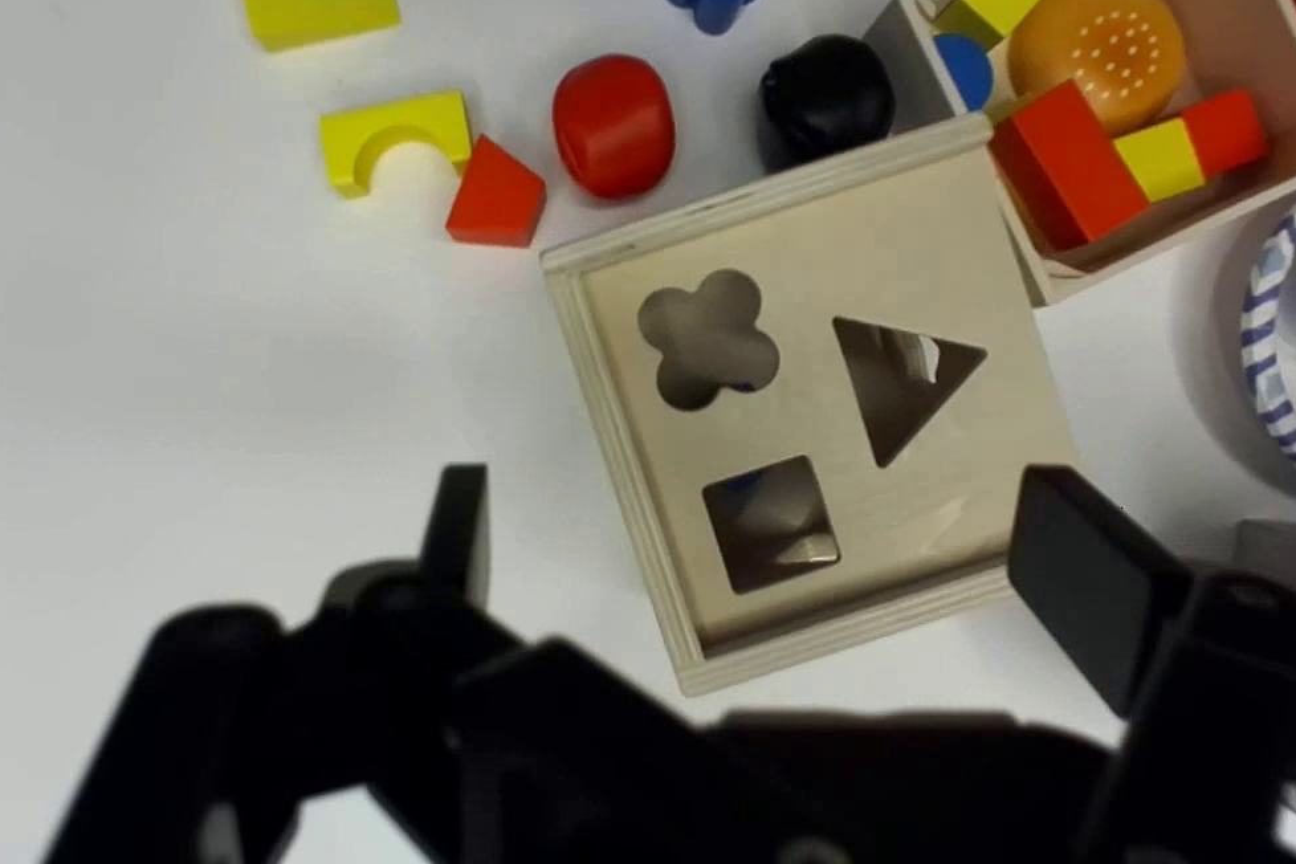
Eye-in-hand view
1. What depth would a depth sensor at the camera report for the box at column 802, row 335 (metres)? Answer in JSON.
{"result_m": 0.296}
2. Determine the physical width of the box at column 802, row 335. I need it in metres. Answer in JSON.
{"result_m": 0.137}
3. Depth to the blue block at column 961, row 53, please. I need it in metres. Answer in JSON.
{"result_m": 0.393}
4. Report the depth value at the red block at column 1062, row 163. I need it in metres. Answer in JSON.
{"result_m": 0.382}
